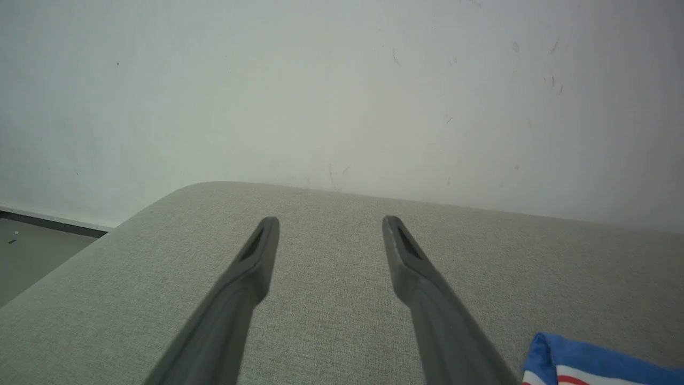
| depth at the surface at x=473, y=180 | 57 cm. |
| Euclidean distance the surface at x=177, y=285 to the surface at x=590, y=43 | 70 cm. |
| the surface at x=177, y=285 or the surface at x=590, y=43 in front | The surface at x=177, y=285. |
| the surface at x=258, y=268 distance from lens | 8 cm. |
